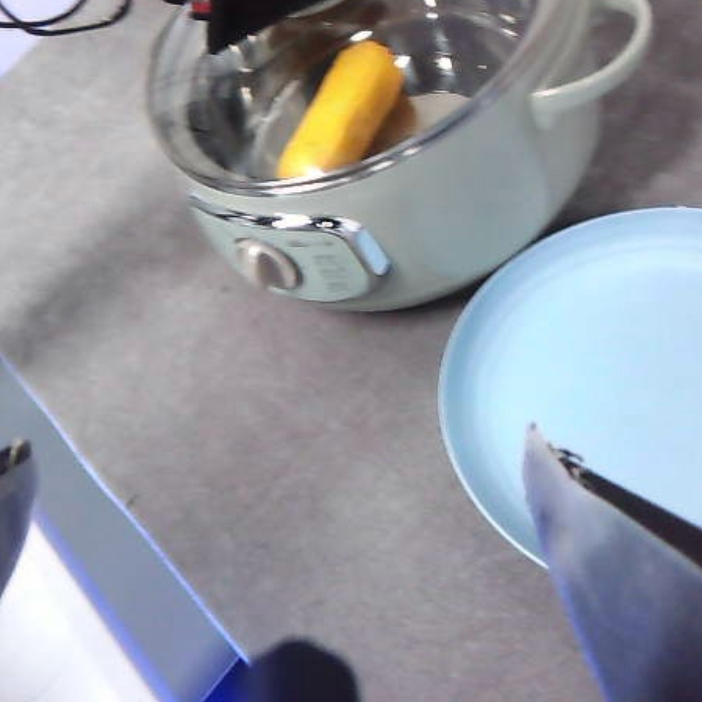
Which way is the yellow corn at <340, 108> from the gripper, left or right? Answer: right
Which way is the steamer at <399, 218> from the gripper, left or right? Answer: right
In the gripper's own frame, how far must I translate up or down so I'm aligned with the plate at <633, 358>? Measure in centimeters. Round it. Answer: down 7 cm
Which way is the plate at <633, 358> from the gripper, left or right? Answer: right
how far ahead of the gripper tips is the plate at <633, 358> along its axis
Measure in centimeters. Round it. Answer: ~21 cm
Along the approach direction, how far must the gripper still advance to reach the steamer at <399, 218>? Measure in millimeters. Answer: ~223 mm
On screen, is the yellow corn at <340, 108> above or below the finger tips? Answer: above
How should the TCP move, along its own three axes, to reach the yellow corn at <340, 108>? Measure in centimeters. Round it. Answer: right 3 cm; up 4 cm; forward 32 cm
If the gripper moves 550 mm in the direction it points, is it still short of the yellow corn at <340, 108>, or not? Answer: nope
